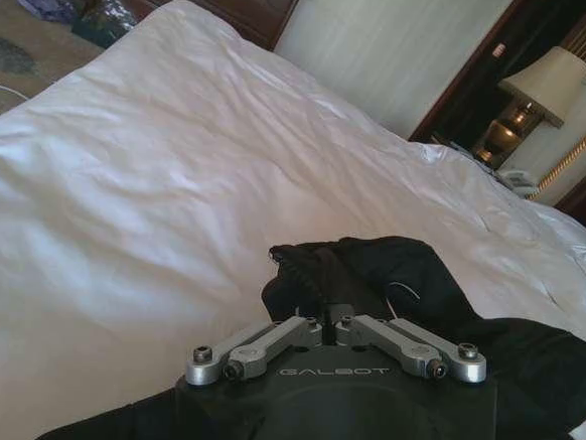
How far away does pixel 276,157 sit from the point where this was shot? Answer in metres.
About 0.66 m.

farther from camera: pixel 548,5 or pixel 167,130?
Pixel 548,5.

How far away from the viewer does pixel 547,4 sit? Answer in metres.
About 3.08 m.

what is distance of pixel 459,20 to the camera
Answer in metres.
About 3.24 m.

